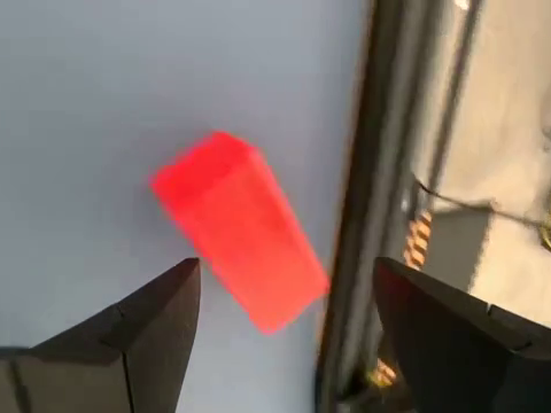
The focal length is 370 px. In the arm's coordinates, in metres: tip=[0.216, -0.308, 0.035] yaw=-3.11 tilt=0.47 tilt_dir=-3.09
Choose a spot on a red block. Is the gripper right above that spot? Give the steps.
Red block: pixel (240, 230)
Where the gripper would land: (280, 266)
Offset right in the picture ≈ -0.014 m
Offset up in the picture ≈ 0.014 m
Picture right, in the arm's axes = (cos(yaw), sin(yaw)) = (cos(-3.11), sin(-3.11)) = (-1.000, -0.032)
Picture up, in the arm's axes = (-sin(yaw), cos(yaw)) = (0.032, -1.000)
Move = offset right × picture right + offset up × picture up = -0.014 × (-1.000, -0.032) + 0.014 × (0.032, -1.000) = (0.014, -0.014) m
Goal = tip + move = (0.216, -0.308) + (0.014, -0.014) = (0.230, -0.322) m
Distance to move = √(0.014² + (-0.014)²) = 0.01980 m
Lined up (within 0.02 m)? 0.01980 < 0.02, so yes
